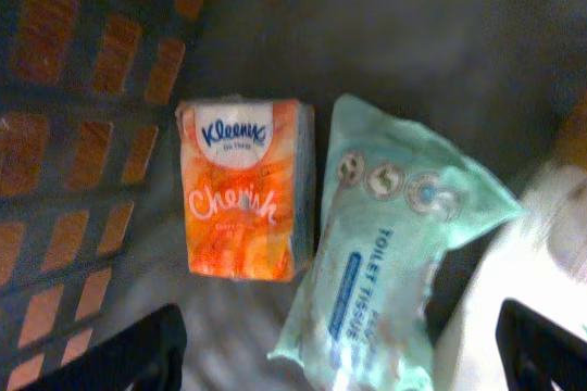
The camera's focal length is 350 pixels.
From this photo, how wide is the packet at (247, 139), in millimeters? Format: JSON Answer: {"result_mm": 56}
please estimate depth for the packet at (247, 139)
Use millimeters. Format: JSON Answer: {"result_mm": 143}
